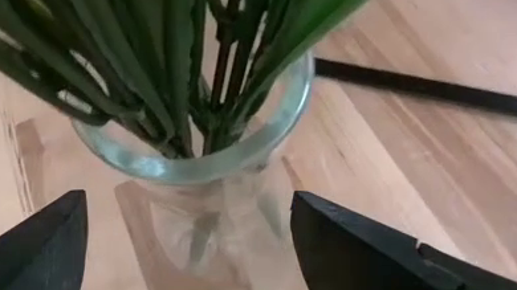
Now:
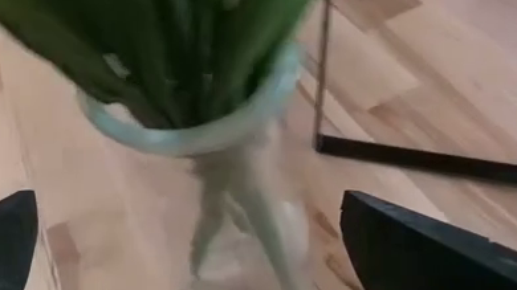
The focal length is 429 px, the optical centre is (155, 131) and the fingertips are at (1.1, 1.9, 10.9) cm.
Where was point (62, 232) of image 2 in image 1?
[29, 127]
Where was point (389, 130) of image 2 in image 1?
[333, 47]
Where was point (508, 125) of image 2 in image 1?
[436, 44]
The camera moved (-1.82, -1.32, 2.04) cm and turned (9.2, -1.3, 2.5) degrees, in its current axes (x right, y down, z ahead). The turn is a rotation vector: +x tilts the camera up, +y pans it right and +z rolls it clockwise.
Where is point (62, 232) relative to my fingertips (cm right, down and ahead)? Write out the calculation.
Match in image 1: (29, 127)
Lens distortion: small
Corrected for the turn = (29, 127) rotated by (-9.2, 1.3, -2.5) degrees = (39, 202)
Parallax in y = 202 - 232 = -30 px
Pixels from centre = 202 - 131 = 71 px
Depth = (focal length * move down - pixels from centre * move ahead) / parallax = (429 * (-1.32) - 71 * 2.04) / (-30) = (-566.28 - 144.84) / (-30) = -711.12 / (-30) = 23.7 cm
Right of the camera = (x - centre x) * depth / focal length = (62 - 155) * 23.7 / 429 = -5.1 cm
Down from the camera = (y - centre y) * depth / focal length = (232 - 131) * 23.7 / 429 = 5.6 cm
From the fingertips = (right, down, depth) - fingertips = (-5.1, 5.6, 23.7) - (1.1, 1.9, 10.9) = (-6.2, 3.7, 12.8) cm
If I closed now, would that point be between the fingertips? no
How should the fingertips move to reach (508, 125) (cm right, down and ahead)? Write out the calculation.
Match in image 1: (436, 44)
Lens distortion: small
Corrected for the turn = (436, 44) rotated by (-9.2, 1.3, -2.5) degrees = (441, 101)
Parallax in x = 441 - 508 = -67 px
Pixels from centre = 441 - 155 = 286 px
Depth = (focal length * move right - pixels from centre * move ahead) / parallax = (429 * (-1.82) - 286 * 2.04) / (-67) = (-780.78 - 583.44) / (-67) = -1364.22 / (-67) = 20.4 cm
Right of the camera: about 17.1 cm
Down from the camera: about -0.3 cm
From the fingertips = (right, down, depth) - fingertips = (17.1, -0.3, 20.4) - (1.1, 1.9, 10.9) = (16.0, -2.2, 9.5) cm
If I closed now, would that point be between the fingertips? no
